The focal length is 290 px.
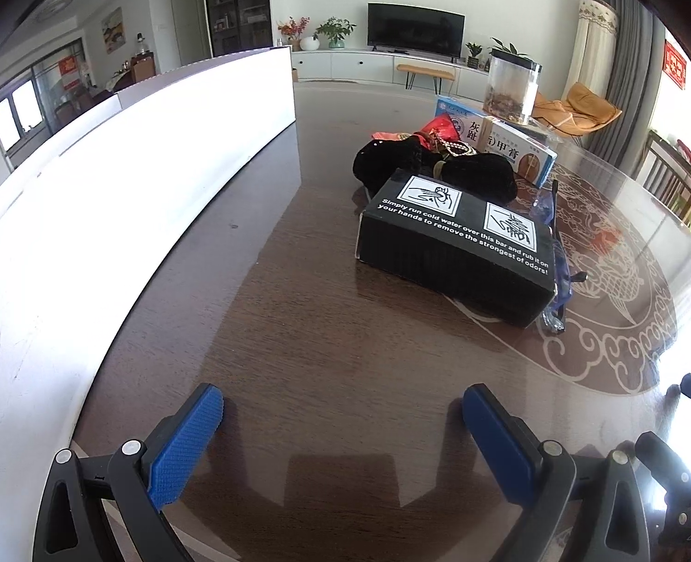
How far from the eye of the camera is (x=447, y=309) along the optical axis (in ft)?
0.463

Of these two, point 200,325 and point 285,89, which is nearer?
point 200,325

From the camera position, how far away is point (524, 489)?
0.164 ft

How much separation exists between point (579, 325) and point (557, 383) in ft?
0.164

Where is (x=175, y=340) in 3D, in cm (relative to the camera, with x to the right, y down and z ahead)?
(-8.8, 2.9, 12.7)

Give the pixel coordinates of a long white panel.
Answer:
[93,215]

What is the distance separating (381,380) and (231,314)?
3.20 inches

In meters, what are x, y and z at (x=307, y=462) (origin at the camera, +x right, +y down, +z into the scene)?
(-0.015, 0.070, 0.094)

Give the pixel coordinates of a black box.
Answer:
(455, 248)

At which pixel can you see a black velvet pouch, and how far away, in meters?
(394,159), 0.172 meters

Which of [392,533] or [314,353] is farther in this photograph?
[314,353]

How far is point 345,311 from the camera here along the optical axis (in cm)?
14.0

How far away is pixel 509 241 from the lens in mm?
125

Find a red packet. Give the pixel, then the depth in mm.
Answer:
[441,125], 250 mm

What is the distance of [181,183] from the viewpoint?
164 millimetres

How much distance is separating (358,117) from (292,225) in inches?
8.99

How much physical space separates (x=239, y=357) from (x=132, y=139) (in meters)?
0.135

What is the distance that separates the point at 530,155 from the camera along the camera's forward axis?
221 mm

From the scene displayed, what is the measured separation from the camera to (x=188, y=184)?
17.2 centimetres

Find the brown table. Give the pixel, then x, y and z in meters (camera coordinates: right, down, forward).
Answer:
(302, 354), at (-0.020, 0.033, 0.125)

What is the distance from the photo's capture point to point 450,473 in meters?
0.091

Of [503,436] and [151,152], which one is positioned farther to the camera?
[151,152]

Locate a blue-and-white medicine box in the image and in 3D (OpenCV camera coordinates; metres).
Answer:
[515, 145], at (0.171, -0.140, 0.229)
